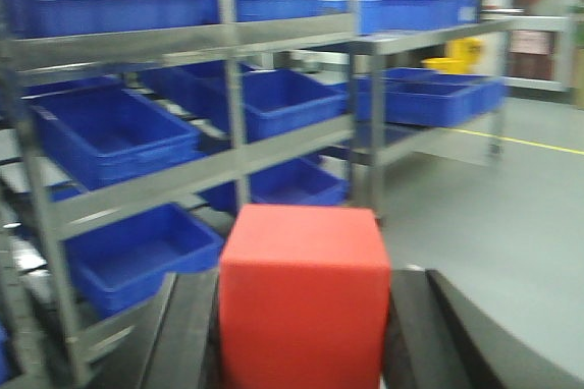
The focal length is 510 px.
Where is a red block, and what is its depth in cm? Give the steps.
Pixel: (302, 310)
Opposite edges: (218, 301), (387, 309)
Size in pixels = sqrt((387 - 218)^2 + (309 - 301)^2) = 169 px
Actual size ≈ 3.2 cm
Distance = focal length * actual size / size in pixels = 510 * 3.2 / 169 = 9.7 cm
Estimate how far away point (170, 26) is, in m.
1.452
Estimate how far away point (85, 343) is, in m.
1.469
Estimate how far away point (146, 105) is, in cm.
176.9
